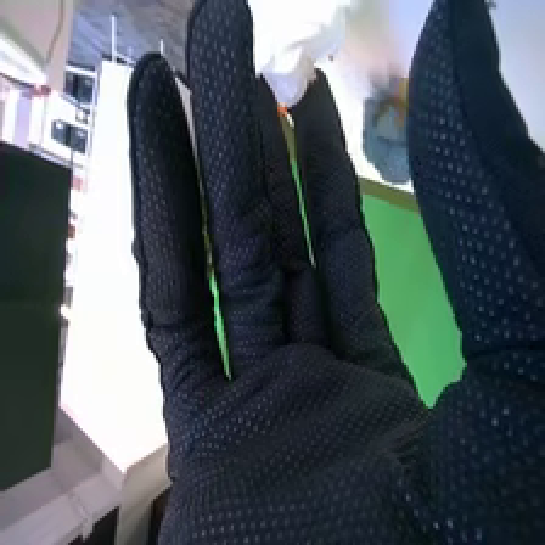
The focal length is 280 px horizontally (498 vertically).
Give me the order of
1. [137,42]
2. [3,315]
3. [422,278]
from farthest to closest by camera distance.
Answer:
[137,42]
[422,278]
[3,315]

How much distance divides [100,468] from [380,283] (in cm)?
351.8

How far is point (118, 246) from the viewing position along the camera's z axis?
3017 millimetres

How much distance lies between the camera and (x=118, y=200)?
302.1 centimetres

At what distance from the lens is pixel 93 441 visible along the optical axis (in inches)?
122.80

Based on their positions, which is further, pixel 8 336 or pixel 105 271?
pixel 105 271

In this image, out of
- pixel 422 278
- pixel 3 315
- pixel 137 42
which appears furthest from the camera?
pixel 137 42

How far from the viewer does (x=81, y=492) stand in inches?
111.99

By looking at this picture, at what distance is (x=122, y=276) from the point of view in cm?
299.7

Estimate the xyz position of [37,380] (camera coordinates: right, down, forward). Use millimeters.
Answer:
(-467, 123, 536)

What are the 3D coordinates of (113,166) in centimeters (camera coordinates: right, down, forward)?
(-181.1, -65.1, 305.0)

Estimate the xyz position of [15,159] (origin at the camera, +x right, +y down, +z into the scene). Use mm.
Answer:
(-452, -109, 476)

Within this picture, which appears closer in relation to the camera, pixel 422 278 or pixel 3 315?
pixel 3 315

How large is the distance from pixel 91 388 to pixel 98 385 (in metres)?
0.11

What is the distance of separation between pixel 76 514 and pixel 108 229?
1.66m

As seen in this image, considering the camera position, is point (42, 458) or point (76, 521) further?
point (76, 521)

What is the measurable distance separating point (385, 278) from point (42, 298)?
778 mm

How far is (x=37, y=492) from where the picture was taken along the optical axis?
2690 millimetres

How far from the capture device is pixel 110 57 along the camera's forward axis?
3.01m

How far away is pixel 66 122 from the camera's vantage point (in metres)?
3.97

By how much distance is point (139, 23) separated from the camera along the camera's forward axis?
2.32 metres

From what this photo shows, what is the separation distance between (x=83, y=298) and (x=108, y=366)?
56.0 centimetres

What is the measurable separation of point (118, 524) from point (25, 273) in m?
3.15
